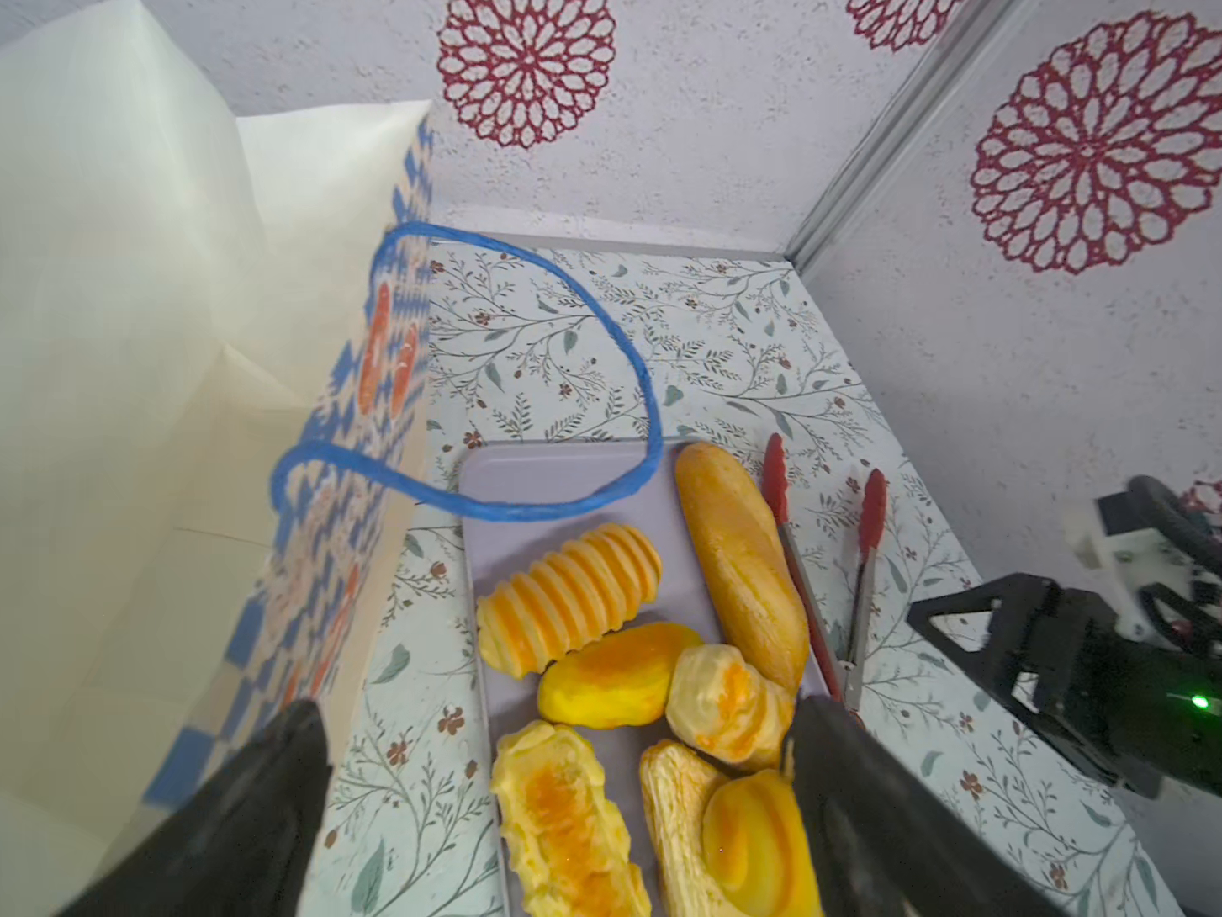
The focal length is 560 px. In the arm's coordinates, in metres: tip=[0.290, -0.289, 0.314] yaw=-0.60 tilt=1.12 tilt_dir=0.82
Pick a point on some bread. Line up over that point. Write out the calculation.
Bread: pixel (566, 834)
Going straight down, the gripper lands at: (401, 821)
Offset right in the picture ≈ 0.085 m
Offset up in the picture ≈ -0.007 m
Picture right, in the arm's axes = (cos(yaw), sin(yaw)) = (cos(-0.60), sin(-0.60)) = (0.825, -0.565)
Picture up, in the arm's axes = (-sin(yaw), cos(yaw)) = (0.565, 0.825)
Move = offset right × picture right + offset up × picture up = 0.085 × (0.825, -0.565) + (-0.007) × (0.565, 0.825) = (0.066, -0.054) m
New position = tip + move = (0.290, -0.289) + (0.066, -0.054) = (0.356, -0.343) m
Distance to move = √(0.066² + (-0.054)²) = 0.085 m
Lined up before the move (within 0.02 m)? 0.085 ≥ 0.02, so no
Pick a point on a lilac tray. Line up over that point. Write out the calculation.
Lilac tray: pixel (526, 473)
Going straight down, the gripper lands at: (401, 821)
Offset right in the picture ≈ 0.063 m
Offset up in the picture ≈ 0.226 m
Picture right, in the arm's axes = (cos(yaw), sin(yaw)) = (cos(-0.60), sin(-0.60)) = (0.825, -0.565)
Picture up, in the arm's axes = (-sin(yaw), cos(yaw)) = (0.565, 0.825)
Move = offset right × picture right + offset up × picture up = 0.063 × (0.825, -0.565) + 0.226 × (0.565, 0.825) = (0.180, 0.151) m
New position = tip + move = (0.290, -0.289) + (0.180, 0.151) = (0.470, -0.138) m
Distance to move = √(0.180² + 0.151²) = 0.235 m
Lined up before the move (within 0.02 m)? 0.235 ≥ 0.02, so no
